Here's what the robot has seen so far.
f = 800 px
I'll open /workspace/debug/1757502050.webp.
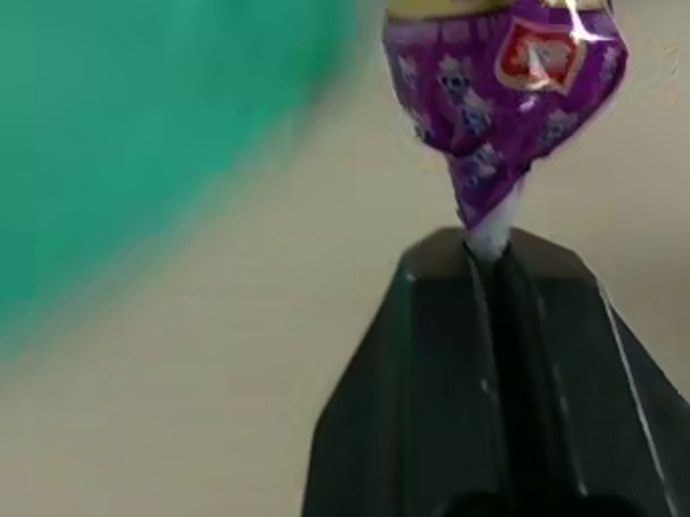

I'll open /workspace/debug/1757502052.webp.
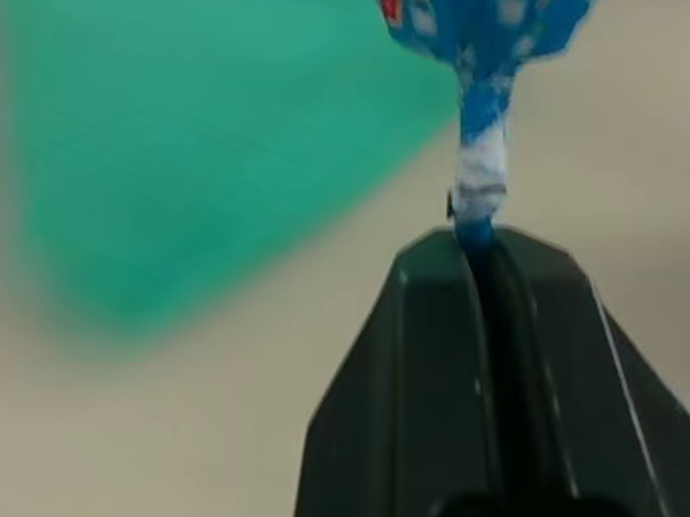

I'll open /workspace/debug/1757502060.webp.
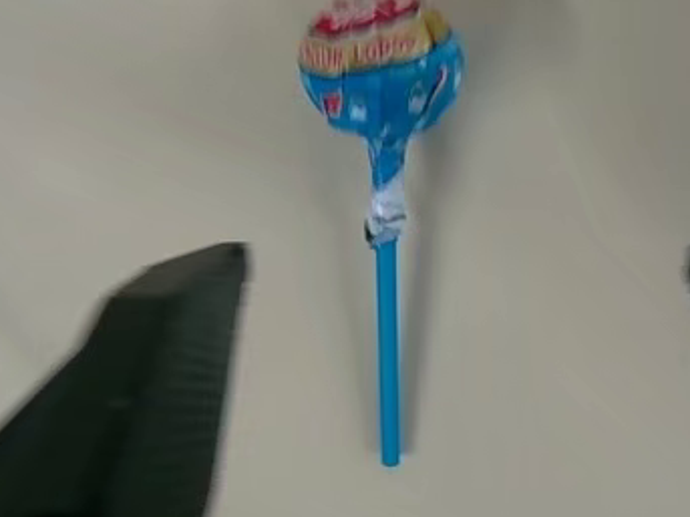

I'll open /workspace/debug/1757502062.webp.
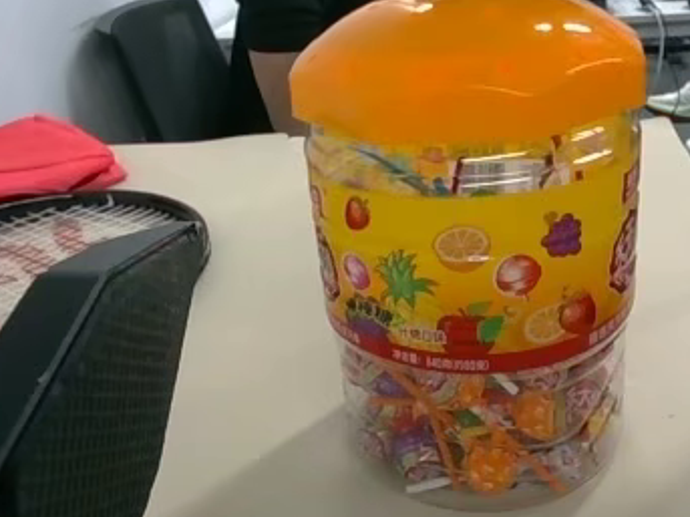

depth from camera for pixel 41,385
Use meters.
0.066

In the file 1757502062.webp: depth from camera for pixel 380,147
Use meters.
0.280

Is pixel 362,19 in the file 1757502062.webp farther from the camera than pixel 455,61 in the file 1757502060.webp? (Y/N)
Y.

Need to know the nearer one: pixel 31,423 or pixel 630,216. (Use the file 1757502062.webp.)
pixel 31,423

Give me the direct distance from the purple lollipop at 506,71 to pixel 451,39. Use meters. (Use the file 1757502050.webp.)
0.007

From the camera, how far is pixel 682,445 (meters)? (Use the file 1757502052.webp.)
0.061

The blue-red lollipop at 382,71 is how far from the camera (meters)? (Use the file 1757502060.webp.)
0.129

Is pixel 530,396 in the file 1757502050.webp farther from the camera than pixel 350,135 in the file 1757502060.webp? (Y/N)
N.

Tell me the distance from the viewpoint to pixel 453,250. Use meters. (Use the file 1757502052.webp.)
0.087

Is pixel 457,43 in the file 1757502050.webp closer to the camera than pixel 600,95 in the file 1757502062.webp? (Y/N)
Y.

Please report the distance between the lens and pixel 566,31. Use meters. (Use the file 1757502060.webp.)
0.130

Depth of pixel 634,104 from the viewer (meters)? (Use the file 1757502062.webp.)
0.255

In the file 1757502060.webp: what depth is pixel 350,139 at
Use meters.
0.143

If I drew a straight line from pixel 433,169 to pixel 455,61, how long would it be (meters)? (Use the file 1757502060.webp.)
0.021

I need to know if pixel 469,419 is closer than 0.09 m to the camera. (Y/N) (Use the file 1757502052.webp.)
Y.

